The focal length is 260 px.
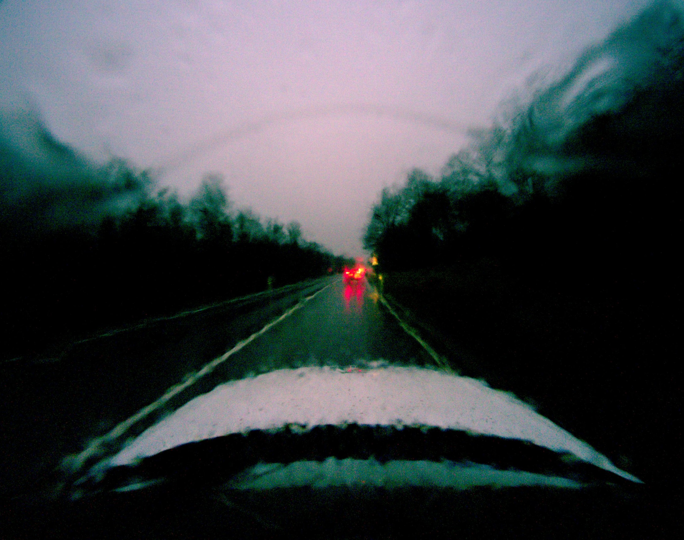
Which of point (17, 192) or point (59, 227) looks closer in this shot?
point (17, 192)

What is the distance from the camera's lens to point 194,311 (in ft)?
32.5

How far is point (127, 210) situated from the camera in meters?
18.0

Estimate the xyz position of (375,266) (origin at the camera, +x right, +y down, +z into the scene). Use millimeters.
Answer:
(4009, -314, 35506)

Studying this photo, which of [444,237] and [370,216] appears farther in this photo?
[370,216]

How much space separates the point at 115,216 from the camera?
57.4 ft

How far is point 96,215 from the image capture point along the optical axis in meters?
18.4

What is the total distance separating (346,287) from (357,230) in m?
11.6

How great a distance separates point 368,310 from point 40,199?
31.5 metres

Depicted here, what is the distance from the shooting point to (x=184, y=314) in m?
9.20

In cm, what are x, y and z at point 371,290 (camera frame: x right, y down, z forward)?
(351, 300, 3552)

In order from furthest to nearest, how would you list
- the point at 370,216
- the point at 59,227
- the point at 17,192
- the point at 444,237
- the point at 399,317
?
the point at 370,216, the point at 444,237, the point at 59,227, the point at 17,192, the point at 399,317

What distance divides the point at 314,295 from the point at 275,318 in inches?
275

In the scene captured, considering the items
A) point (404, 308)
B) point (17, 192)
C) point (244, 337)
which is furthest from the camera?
point (17, 192)

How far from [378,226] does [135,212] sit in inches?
1007

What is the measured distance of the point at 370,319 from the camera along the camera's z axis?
35019 mm

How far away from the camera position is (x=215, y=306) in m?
11.3

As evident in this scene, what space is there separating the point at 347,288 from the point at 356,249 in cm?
1050

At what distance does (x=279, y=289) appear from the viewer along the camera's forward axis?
21529mm

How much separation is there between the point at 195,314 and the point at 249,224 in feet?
114

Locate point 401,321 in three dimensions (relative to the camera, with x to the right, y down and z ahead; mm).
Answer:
(1634, 1560, 7649)

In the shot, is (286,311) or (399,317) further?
(286,311)

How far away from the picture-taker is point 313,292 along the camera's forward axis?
15754 millimetres
